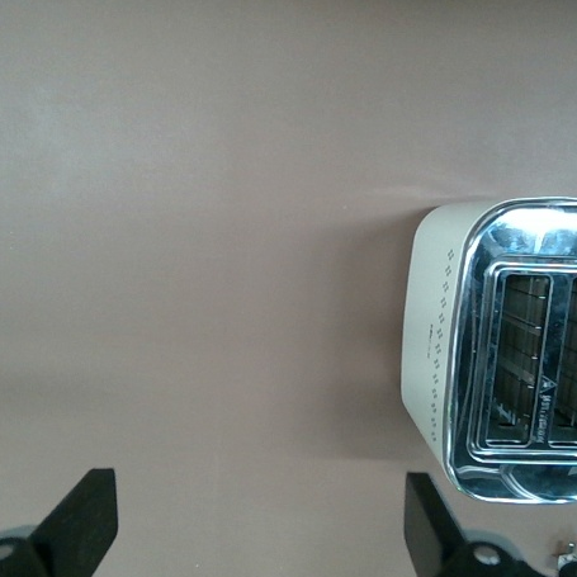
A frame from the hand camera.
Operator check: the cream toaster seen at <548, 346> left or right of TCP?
right
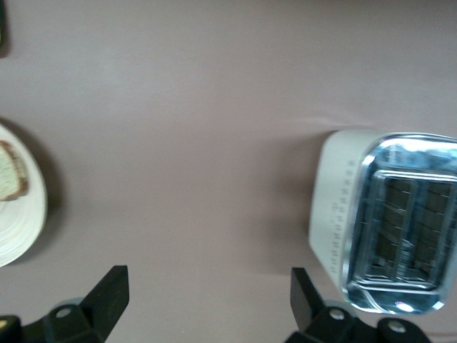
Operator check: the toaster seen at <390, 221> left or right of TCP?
right
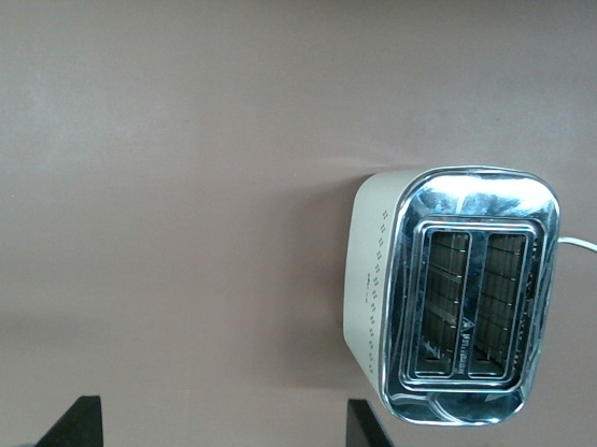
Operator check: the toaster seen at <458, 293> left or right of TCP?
right
